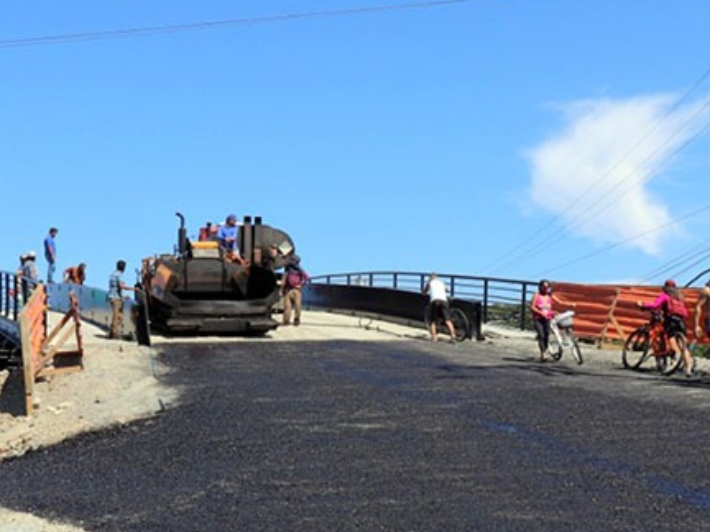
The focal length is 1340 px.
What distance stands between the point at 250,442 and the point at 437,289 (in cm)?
1842

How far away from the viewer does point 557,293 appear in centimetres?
3694

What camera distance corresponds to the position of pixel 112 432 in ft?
56.7

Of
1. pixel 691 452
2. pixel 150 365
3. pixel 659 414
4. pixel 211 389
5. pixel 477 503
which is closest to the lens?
pixel 477 503

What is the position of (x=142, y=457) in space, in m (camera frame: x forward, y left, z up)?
(15.17, 2.44, -2.19)

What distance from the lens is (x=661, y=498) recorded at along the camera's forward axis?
11.4m

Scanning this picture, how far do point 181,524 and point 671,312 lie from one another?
1484 centimetres

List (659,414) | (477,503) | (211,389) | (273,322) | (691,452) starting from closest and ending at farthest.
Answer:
1. (477,503)
2. (691,452)
3. (659,414)
4. (211,389)
5. (273,322)

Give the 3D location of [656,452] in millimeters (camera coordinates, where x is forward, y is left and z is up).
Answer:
(14030, -3145, -1953)

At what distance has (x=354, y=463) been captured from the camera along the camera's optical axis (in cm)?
1365

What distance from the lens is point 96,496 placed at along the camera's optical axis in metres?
12.8

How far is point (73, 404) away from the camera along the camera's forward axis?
1975 centimetres

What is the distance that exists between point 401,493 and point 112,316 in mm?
22245

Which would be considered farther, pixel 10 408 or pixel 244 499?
pixel 10 408

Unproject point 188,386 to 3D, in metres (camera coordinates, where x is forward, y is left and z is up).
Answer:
(21.32, 2.67, -1.94)

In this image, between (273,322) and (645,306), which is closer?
(645,306)

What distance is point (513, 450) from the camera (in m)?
14.2

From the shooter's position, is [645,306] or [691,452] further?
[645,306]

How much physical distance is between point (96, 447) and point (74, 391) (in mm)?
4857

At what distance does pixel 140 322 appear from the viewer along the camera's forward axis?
101ft

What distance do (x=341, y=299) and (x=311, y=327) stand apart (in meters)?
11.5

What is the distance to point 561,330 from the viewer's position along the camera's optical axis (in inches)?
1058

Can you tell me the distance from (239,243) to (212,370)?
12.4 m
